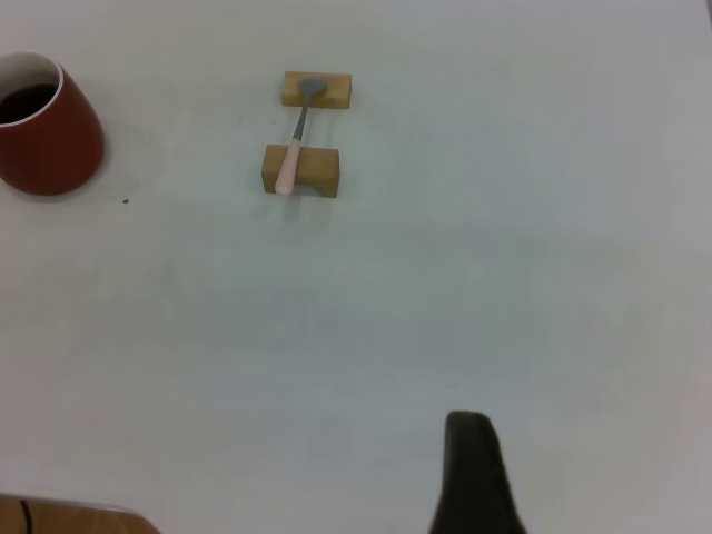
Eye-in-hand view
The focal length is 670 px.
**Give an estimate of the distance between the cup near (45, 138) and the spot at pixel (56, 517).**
27.6 centimetres

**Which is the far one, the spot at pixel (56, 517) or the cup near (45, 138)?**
the cup near (45, 138)

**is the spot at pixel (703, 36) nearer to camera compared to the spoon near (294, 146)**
no

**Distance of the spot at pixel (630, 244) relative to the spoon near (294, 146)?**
28.3 centimetres

